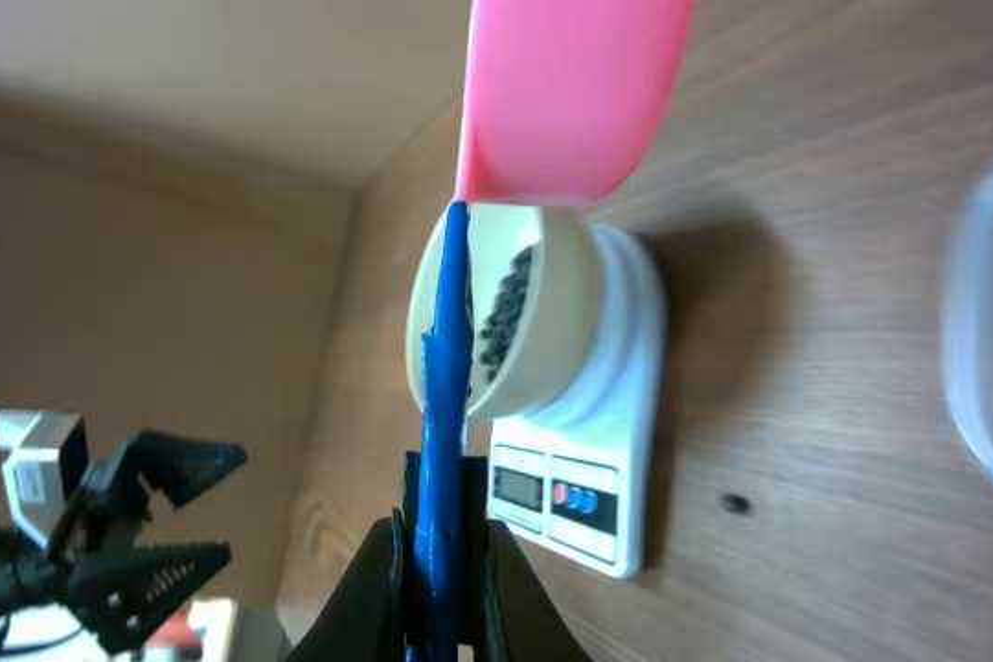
Lining up the fingers on the pink scoop means moving them 23 mm to the right and 71 mm up.
Relative to the end effector, the white scale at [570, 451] falls on the right.
Projected onto the approach axis, the distance from the fingertips to the white scale comes to 242 mm.
Looking down the gripper's axis, the fingertips are behind the pink scoop by 50 mm.
